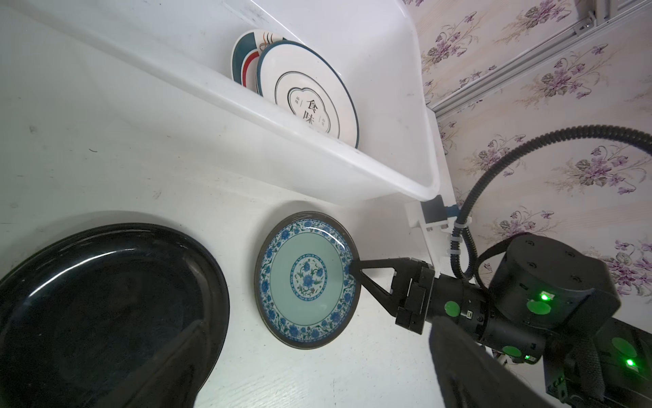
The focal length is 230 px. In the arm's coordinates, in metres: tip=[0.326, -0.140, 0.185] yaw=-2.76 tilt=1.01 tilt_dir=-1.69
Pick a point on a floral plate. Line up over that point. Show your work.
Floral plate: at (304, 284)
Going straight down, the gripper lands at: (216, 311)
Offset right in the picture ≈ 0.103 m
Offset up in the picture ≈ 0.026 m
Picture right, in the arm's axes = (cos(yaw), sin(yaw)) = (cos(-2.76), sin(-2.76)) = (-0.928, -0.372)
Picture up, in the arm's axes = (-sin(yaw), cos(yaw)) = (0.372, -0.928)
Move = offset right × picture right + offset up × picture up = 0.103 × (-0.928, -0.372) + 0.026 × (0.372, -0.928) = (-0.086, -0.062) m
Goal = tip + move = (0.326, -0.140) + (-0.086, -0.062) = (0.240, -0.202) m
Length of the move = √((-0.086)² + (-0.062)²) = 0.106 m
Lined up before the move (within 0.02 m)? 0.106 ≥ 0.02, so no
